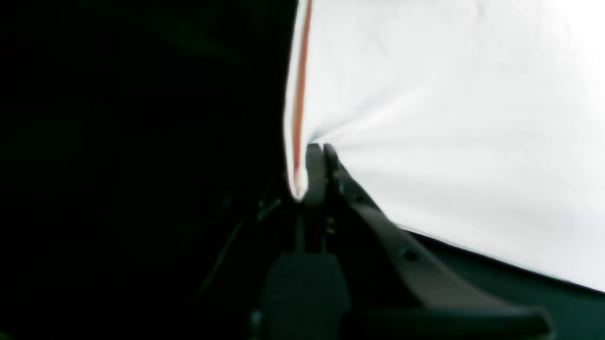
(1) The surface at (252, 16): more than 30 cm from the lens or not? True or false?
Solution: false
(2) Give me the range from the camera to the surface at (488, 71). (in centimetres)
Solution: 18.2
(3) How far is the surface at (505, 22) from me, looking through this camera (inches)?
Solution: 7.4
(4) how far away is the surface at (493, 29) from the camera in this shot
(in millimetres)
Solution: 186
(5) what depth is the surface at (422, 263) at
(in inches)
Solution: 2.4
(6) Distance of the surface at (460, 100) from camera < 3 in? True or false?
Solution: false
